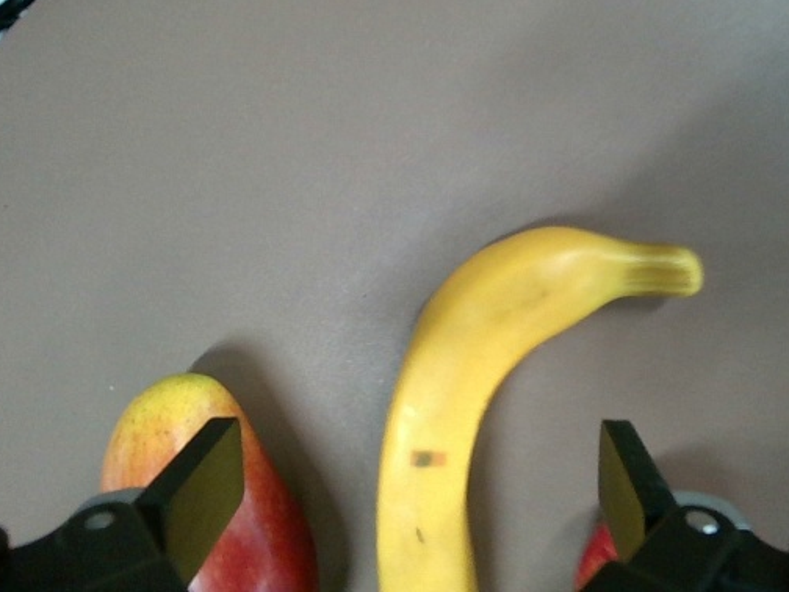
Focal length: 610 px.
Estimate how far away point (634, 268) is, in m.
0.199
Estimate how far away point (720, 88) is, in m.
0.217
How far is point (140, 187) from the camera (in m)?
0.259
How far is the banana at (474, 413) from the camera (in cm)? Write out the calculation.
Physical span ≈ 13.2 cm
Edges: (377, 545), (606, 237)
Apparent span = √((606 - 377)² + (545 - 237)²) = 384 px
Depth = focal length × physical span / apparent span = 610 × 13.2 / 384 = 21.0 cm
